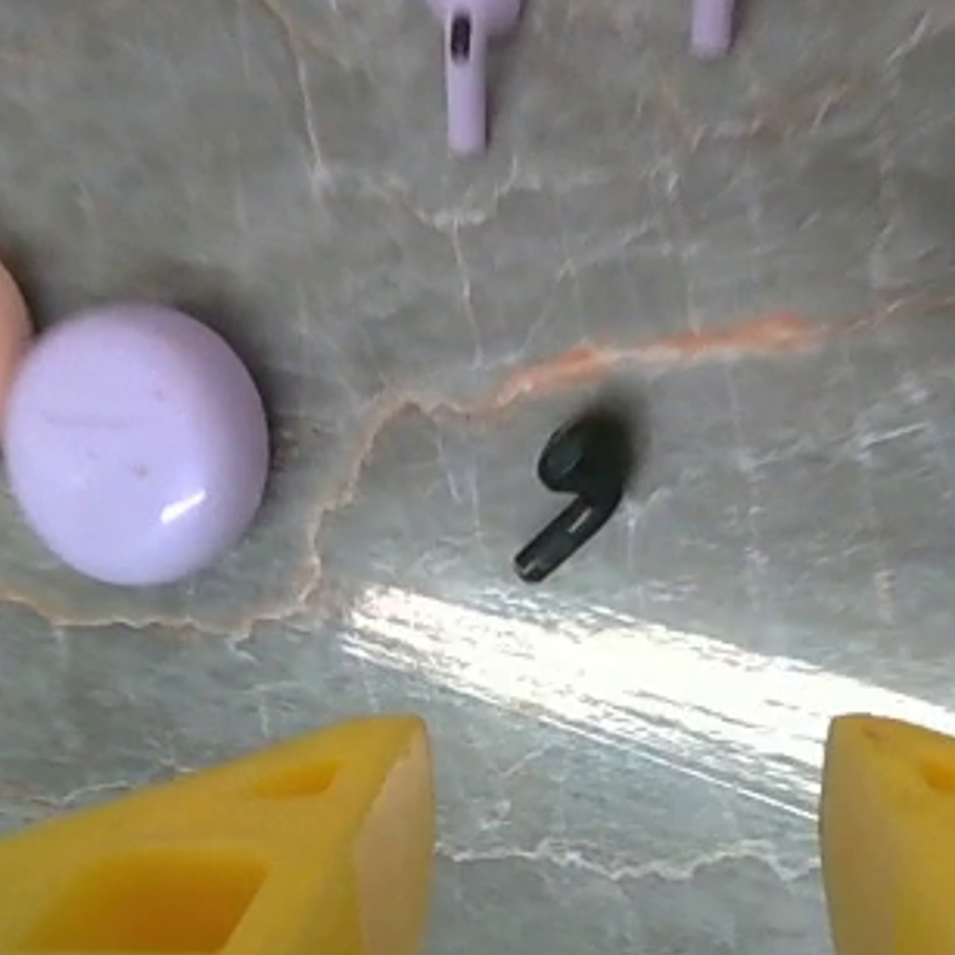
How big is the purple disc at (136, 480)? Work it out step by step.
Actual span ≈ 4.8 cm
Opposite edges: (136, 306), (136, 583)
Apparent span = 583 - 306 = 277 px
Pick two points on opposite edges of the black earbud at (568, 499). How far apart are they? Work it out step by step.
Actual span ≈ 3.0 cm
Opposite edges: (529, 579), (611, 415)
Apparent span = sqrt((611 - 529)^2 + (579 - 415)^2) = 183 px
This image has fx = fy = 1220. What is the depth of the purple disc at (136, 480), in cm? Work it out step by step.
Depth = focal length * actual span / apparent span = 1220 * 4.8 / 277 = 21.1 cm
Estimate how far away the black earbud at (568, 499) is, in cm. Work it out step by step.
Depth = focal length * actual span / apparent span = 1220 * 3.0 / 183 = 20.0 cm
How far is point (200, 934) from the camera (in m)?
0.071
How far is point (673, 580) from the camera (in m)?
0.196
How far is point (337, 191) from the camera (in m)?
0.211
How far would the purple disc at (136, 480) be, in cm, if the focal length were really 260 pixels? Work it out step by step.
Depth = focal length * actual span / apparent span = 260 * 4.8 / 277 = 4.5 cm
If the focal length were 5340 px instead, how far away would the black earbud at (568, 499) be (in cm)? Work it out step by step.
Depth = focal length * actual span / apparent span = 5340 * 3.0 / 183 = 87.5 cm
